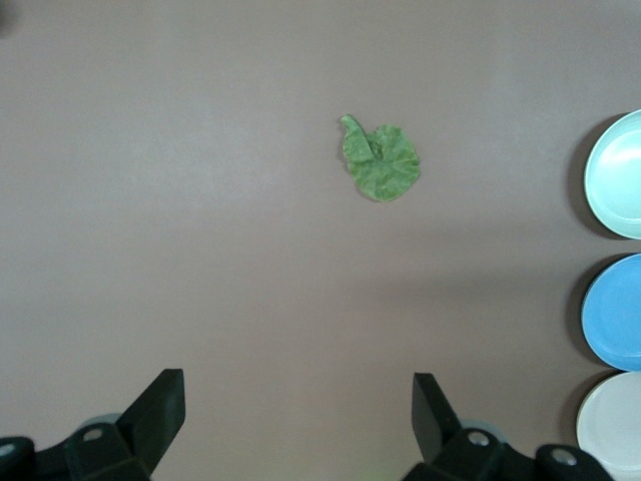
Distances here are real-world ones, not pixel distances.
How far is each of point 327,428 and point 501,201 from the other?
0.480m

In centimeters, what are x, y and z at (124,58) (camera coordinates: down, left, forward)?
(-28.7, 30.7, 59.3)

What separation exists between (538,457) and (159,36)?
686 millimetres

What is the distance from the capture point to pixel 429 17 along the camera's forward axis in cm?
57.9

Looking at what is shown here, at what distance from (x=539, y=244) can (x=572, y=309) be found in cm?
12.6

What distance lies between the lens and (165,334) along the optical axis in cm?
65.3

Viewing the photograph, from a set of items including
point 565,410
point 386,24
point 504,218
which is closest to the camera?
point 386,24

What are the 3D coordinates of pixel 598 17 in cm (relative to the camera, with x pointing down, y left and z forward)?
(-33.8, -40.9, 57.5)

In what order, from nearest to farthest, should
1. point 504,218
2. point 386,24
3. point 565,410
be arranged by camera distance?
point 386,24, point 504,218, point 565,410

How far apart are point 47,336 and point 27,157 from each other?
29.8cm

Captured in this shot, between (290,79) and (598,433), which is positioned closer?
(290,79)

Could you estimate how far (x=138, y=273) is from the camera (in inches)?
25.16

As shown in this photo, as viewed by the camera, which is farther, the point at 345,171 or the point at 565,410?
the point at 565,410

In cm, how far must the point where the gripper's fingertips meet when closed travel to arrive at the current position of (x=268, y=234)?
47.6

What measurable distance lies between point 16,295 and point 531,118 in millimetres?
885

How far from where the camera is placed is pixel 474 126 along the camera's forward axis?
1.968 ft

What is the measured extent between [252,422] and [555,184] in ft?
2.095

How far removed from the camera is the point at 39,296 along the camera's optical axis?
64.7cm

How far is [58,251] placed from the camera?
636 millimetres

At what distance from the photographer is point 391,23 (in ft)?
1.904

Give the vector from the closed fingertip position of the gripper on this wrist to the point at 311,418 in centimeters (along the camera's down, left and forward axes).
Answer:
(23.8, 1.0, 50.6)

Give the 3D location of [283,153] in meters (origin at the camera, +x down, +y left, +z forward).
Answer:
(-0.143, 0.062, 0.610)

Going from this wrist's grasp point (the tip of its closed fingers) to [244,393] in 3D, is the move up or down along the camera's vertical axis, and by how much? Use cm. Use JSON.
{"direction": "down", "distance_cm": 19.3}

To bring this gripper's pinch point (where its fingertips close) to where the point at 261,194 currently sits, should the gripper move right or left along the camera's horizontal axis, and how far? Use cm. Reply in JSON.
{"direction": "left", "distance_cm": 8.8}

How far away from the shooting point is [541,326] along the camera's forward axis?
64.2 cm

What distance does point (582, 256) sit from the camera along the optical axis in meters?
0.625

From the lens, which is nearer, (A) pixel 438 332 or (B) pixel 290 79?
(B) pixel 290 79
